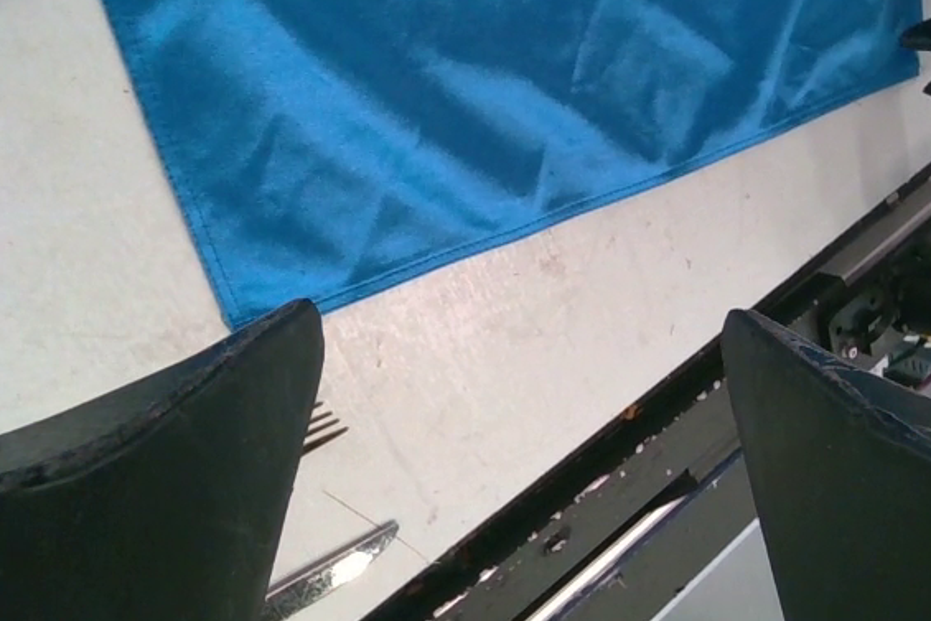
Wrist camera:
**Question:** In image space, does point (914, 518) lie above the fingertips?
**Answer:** No

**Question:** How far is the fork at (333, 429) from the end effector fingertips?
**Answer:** 0.191 m

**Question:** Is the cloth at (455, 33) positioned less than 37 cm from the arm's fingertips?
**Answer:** Yes

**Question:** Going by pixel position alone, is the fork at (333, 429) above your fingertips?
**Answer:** No

